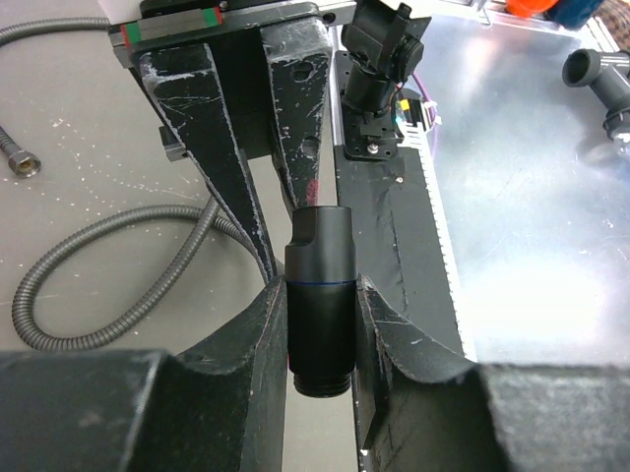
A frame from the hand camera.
How much extra distance from the camera does the point at (330, 440) have compared with the point at (304, 72)? Tell me briefly. -> My estimate is 202 mm.
Which one is farther, camera-wise: the point at (63, 233) or the point at (269, 14)? Tell me briefly. -> I think the point at (63, 233).
Compute the depth of the black fitting at (317, 251) in camera coordinates. Tell me briefly. -> It's 124 mm away.
Give the depth of the point at (478, 162) relative to the camera. Tell me briefly. -> It's about 519 mm away.
